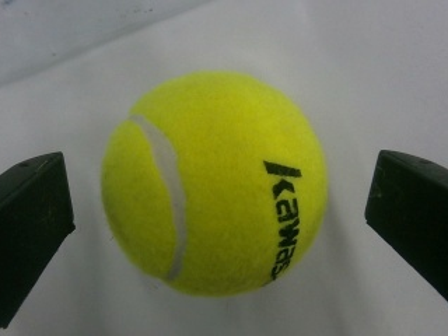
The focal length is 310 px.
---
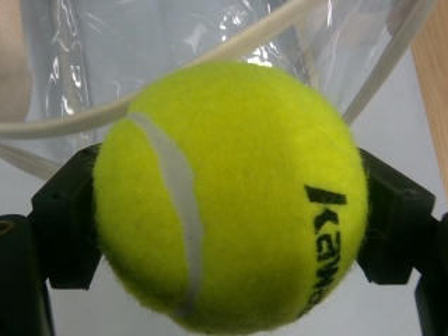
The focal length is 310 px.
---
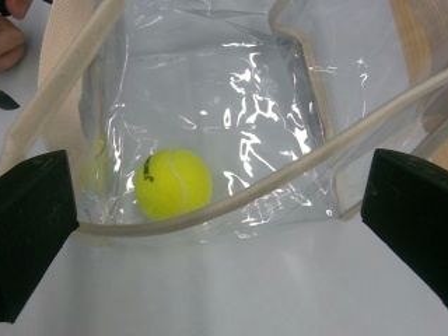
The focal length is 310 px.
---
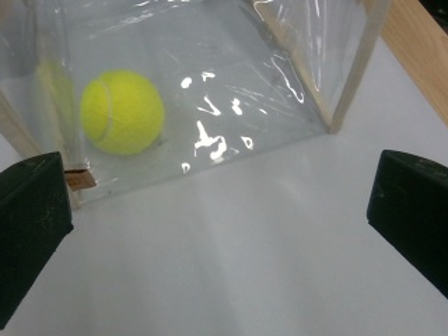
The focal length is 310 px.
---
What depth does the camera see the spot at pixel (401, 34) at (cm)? Depth: 37.6 centimetres.
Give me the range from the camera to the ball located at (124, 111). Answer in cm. The depth is 21.5 centimetres.
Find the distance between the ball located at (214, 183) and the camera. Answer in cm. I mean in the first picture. Around 6.8 centimetres.
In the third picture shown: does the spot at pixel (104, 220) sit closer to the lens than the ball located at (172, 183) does No.
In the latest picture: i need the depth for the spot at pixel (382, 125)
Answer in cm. The depth is 30.1 centimetres.
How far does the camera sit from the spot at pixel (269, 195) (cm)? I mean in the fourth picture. It's roughly 26.4 centimetres from the lens.
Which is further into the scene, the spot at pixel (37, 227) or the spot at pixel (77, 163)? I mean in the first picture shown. I'd go with the spot at pixel (77, 163).
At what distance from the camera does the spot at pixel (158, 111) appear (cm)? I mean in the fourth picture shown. It's roughly 23.7 centimetres from the lens.
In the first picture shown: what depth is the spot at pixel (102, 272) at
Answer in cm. Approximately 12.4 centimetres.
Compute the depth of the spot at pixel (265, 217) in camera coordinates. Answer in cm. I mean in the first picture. 6.9 centimetres or so.
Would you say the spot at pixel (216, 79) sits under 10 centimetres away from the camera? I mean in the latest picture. No.
